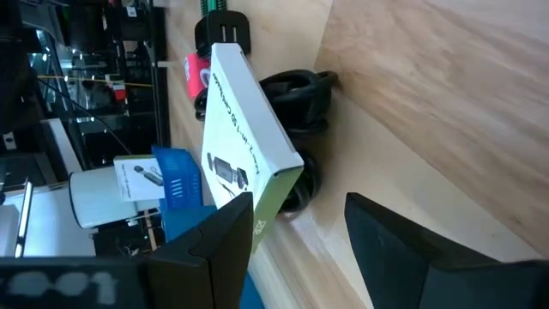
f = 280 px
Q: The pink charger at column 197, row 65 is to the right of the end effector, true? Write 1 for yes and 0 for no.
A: 0
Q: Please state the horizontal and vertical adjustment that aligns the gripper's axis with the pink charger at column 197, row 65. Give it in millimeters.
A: left 80 mm, up 48 mm
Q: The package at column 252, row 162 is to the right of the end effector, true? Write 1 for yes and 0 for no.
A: 0
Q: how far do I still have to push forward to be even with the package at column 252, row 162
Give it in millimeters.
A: 18 mm
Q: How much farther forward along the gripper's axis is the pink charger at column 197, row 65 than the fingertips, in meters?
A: 0.161 m
